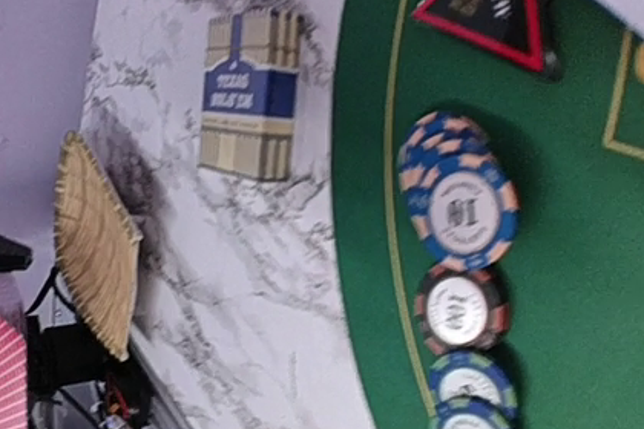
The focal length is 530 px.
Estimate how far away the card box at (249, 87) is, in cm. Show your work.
Real span ≈ 8.8 cm
Opposite edges: (243, 177), (255, 11)
Span in the image = √((255 - 243)² + (177 - 11)²) = 166 px
Distance = focal length × real span / span in the image = 530 × 8.8 / 166 = 28.1 cm
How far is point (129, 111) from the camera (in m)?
0.46
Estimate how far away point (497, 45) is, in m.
0.16
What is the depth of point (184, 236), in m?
0.38
